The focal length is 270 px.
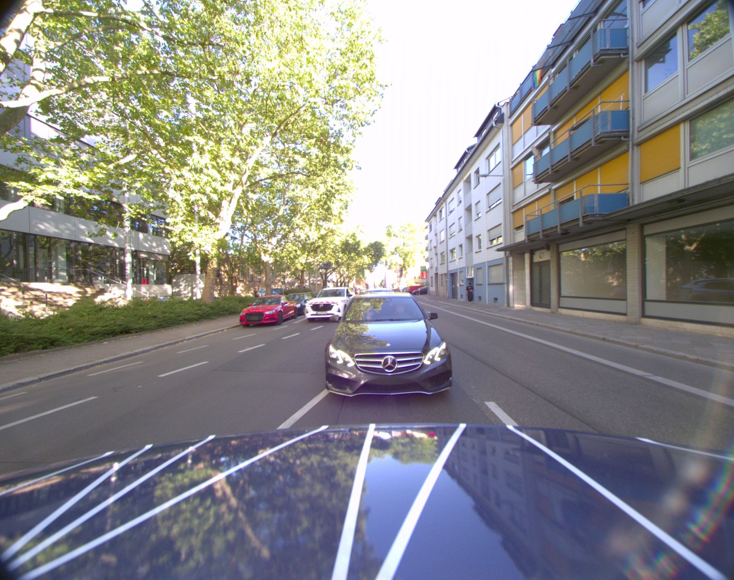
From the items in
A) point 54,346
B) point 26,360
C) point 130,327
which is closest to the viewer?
point 26,360

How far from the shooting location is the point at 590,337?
26.3 ft

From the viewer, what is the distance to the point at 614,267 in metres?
12.4

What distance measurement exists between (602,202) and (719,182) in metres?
2.48

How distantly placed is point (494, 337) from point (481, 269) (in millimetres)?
14820

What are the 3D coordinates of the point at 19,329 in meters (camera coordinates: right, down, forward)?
(-8.90, 1.01, 7.10)

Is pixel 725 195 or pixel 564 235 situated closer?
pixel 725 195

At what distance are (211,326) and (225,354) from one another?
6.60m

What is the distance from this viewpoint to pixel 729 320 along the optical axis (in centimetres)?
644

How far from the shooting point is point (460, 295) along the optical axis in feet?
91.7

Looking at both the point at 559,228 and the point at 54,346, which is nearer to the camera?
the point at 54,346

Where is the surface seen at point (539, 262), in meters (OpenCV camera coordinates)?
(9.32, -1.49, 14.09)

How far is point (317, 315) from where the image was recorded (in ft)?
41.2

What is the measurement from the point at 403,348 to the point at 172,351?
8133mm

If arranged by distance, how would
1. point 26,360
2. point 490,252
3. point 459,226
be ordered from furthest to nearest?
point 459,226 > point 490,252 > point 26,360

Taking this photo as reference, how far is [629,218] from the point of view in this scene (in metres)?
8.12

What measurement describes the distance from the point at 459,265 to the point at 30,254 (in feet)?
107

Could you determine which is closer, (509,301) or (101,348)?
(101,348)

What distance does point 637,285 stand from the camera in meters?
8.64

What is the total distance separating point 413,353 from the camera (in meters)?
3.61

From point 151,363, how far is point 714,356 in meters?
13.2

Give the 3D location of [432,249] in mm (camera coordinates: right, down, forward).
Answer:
(10361, -6380, 41667)

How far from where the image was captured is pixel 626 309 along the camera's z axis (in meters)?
9.23
